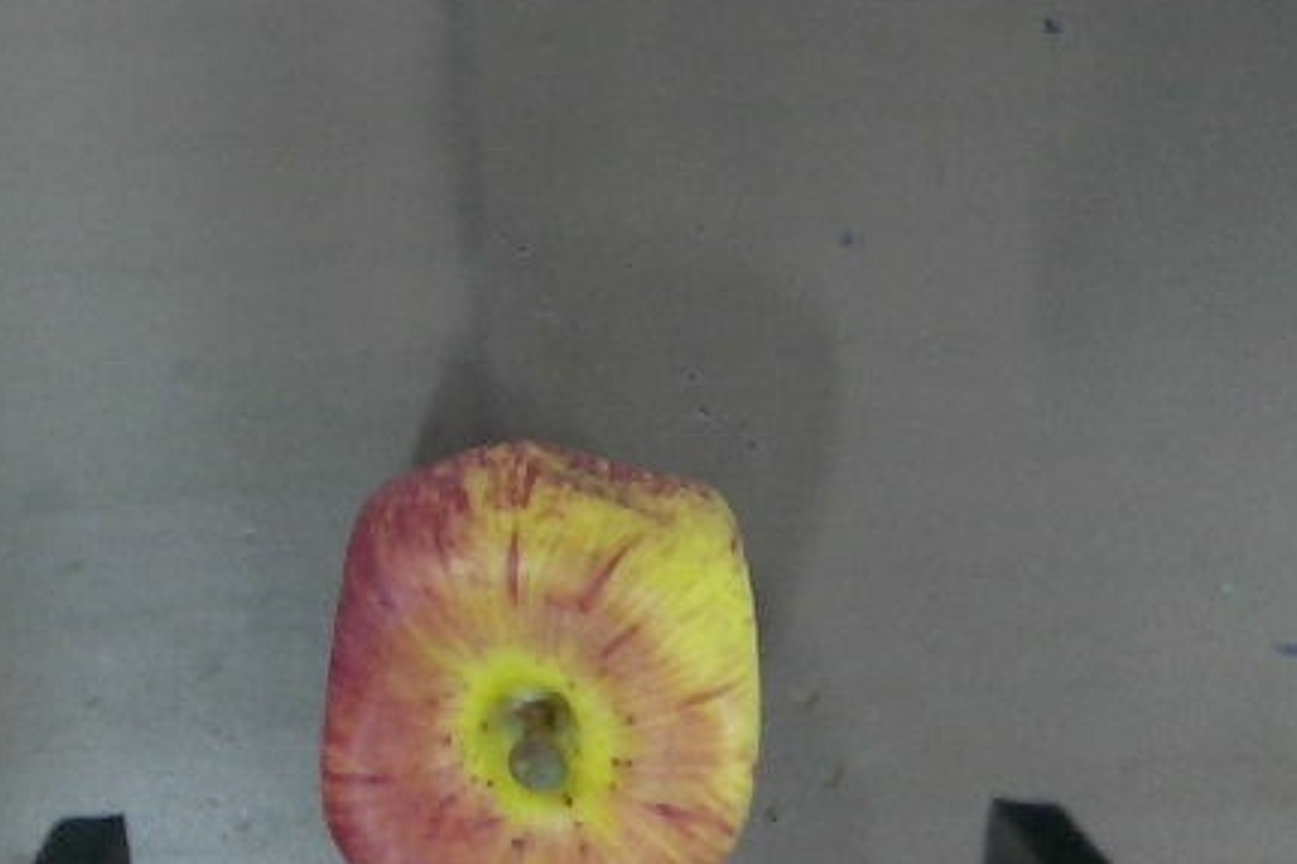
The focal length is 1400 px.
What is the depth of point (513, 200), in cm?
23.3
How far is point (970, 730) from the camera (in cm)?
23.7
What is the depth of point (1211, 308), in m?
0.230
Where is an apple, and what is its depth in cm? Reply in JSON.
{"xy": [543, 687], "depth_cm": 17.6}
